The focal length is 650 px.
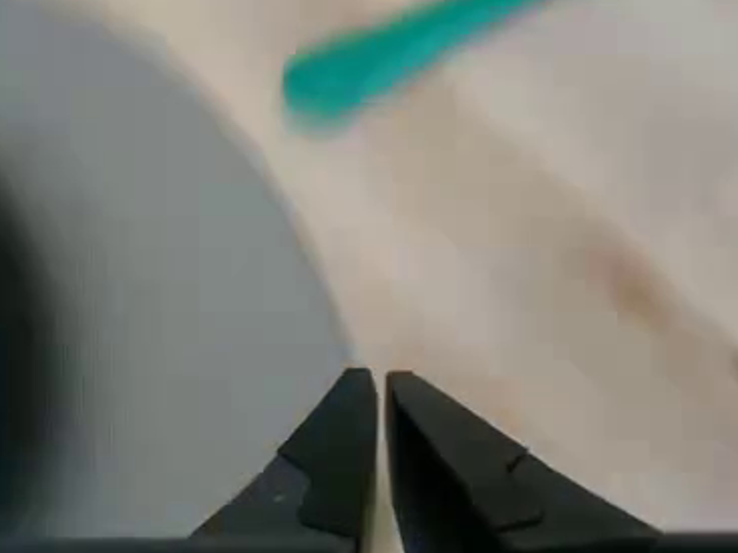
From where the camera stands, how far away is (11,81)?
0.672 ft

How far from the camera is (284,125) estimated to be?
0.585ft

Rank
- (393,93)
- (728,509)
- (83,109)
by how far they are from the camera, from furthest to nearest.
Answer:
(83,109) > (393,93) > (728,509)

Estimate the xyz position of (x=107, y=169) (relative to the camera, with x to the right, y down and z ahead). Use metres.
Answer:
(-0.080, -0.032, 0.194)

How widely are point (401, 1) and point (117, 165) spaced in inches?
3.74

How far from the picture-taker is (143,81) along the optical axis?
0.627 feet

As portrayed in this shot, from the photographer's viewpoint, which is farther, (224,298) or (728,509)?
(224,298)

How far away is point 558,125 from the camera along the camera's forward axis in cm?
15.9

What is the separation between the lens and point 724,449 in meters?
0.15

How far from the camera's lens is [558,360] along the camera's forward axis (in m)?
0.16

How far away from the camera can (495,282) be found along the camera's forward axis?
16.3 cm

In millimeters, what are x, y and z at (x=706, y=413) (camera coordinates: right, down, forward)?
(75, 31, 150)

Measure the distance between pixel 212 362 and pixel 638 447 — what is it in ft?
0.37

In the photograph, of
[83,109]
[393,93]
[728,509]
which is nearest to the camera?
[728,509]

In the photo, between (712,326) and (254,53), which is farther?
(254,53)

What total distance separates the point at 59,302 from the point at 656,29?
18.1cm

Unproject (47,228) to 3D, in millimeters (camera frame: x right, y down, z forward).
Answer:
(-102, -15, 200)

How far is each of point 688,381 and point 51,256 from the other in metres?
0.18

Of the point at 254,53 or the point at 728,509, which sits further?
the point at 254,53

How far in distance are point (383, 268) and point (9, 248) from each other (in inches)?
4.94

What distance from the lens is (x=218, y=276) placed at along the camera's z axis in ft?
0.60

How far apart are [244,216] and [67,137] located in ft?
0.22

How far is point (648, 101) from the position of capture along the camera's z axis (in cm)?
15.4
